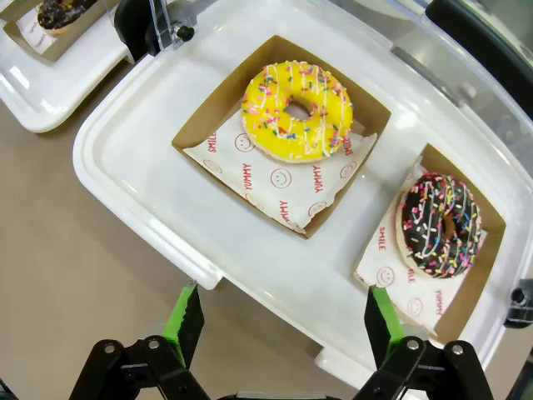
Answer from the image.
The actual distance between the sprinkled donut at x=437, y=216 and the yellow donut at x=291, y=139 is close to 0.136 metres.
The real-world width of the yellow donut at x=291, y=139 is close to 0.088 metres.
